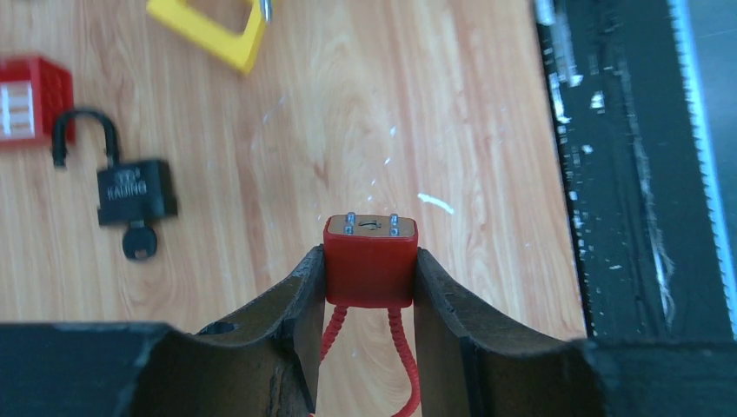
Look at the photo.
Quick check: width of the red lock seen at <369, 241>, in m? 0.03 m
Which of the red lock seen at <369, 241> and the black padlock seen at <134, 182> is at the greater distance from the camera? The black padlock
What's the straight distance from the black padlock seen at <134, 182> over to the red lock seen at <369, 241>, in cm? 25 cm
